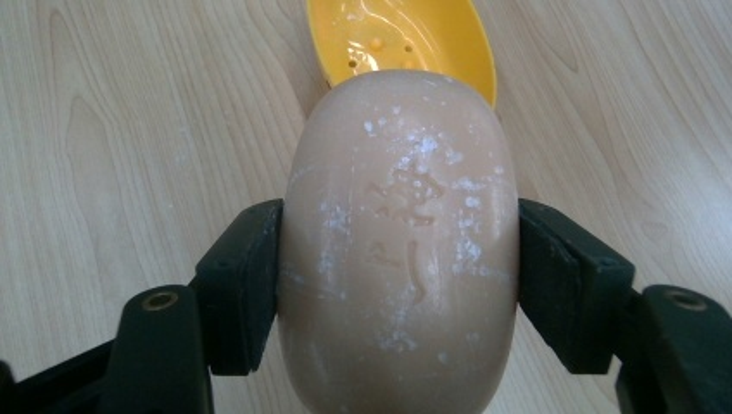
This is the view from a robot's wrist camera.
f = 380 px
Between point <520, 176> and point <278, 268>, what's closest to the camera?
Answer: Point <278, 268>
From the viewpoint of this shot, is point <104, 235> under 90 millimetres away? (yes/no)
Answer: No
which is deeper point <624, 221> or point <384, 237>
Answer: Point <624, 221>
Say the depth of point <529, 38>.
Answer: 235 millimetres
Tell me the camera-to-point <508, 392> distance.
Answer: 188 millimetres
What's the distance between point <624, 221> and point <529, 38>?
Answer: 124 millimetres
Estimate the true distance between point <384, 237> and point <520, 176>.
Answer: 170 millimetres
